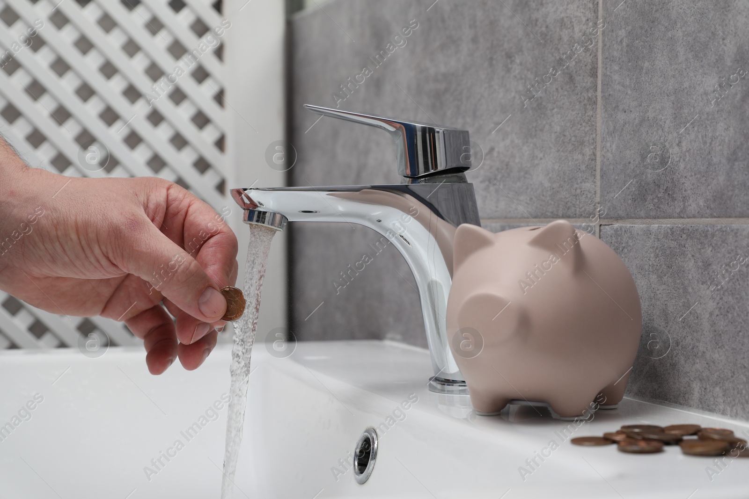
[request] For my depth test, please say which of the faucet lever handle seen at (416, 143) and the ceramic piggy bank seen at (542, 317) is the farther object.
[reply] The faucet lever handle.
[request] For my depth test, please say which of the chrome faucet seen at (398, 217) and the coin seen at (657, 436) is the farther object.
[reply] The chrome faucet.
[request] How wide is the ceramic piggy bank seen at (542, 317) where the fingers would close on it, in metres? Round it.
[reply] Close to 0.10 m.
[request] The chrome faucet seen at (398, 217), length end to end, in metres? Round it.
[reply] 0.18 m.
